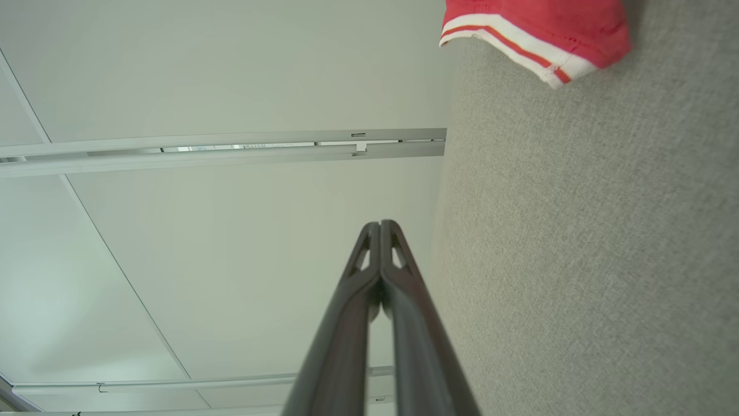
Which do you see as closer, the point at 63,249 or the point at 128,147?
the point at 128,147

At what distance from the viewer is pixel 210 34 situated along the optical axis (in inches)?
24.25

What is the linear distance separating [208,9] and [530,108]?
664mm

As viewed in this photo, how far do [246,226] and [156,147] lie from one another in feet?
0.948

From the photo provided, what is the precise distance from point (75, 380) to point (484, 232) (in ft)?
5.636

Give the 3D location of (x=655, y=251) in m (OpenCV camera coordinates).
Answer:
(0.124, 0.019, 0.127)

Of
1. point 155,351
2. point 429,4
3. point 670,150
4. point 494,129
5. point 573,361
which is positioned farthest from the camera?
point 155,351

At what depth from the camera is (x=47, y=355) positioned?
1.081 metres

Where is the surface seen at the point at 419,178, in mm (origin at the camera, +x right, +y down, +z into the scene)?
(135, -79, 815)

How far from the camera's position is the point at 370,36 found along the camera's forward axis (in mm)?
641

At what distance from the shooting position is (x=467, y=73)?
13.02 inches

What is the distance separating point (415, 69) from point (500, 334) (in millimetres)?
594

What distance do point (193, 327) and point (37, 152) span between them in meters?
0.677

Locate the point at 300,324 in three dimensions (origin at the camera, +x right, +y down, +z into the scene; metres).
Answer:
(-0.243, 0.413, 1.081)

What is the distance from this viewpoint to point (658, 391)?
12.8 cm

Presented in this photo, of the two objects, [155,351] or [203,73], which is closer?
[203,73]

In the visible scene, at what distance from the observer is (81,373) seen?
1150 mm

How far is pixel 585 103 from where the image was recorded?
0.525ft

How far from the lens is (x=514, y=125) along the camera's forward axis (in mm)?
232

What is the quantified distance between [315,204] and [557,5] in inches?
29.26

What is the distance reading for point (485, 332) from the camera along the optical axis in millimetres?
293

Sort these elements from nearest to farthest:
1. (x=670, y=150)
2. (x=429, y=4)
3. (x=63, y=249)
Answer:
(x=670, y=150), (x=429, y=4), (x=63, y=249)

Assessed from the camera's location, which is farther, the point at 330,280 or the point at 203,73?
the point at 330,280
